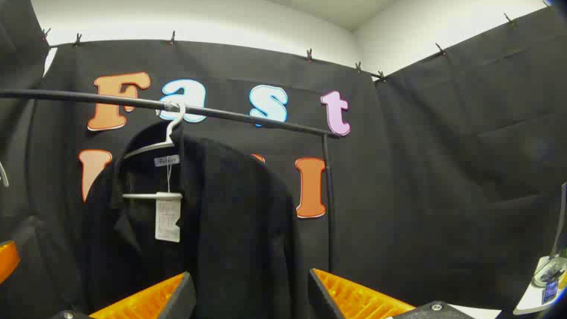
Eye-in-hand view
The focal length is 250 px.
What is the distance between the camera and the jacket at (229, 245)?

About 12.9 inches

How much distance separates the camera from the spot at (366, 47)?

About 95.2 inches

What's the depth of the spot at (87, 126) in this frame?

About 31.1 inches

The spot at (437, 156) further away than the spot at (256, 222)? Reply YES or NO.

YES

